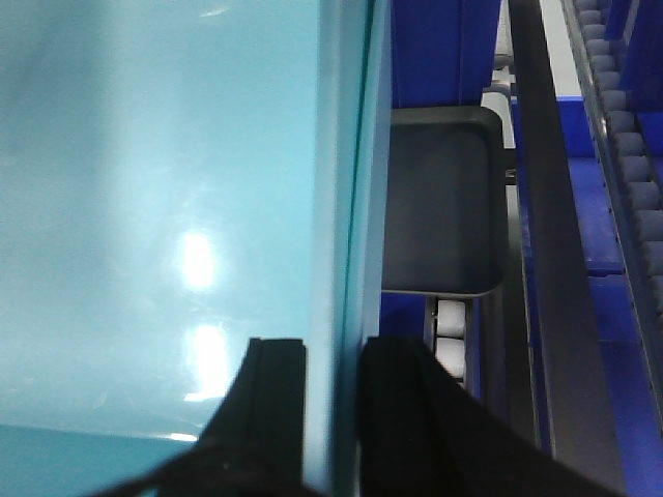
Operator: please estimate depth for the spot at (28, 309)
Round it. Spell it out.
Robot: Twenty-three centimetres
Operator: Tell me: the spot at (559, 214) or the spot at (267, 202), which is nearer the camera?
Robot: The spot at (267, 202)
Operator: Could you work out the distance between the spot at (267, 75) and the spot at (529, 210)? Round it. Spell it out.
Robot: Twenty-nine centimetres
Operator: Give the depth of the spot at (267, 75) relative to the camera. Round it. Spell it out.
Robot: Twenty-two centimetres
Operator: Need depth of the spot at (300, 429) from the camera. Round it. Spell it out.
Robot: Eight centimetres
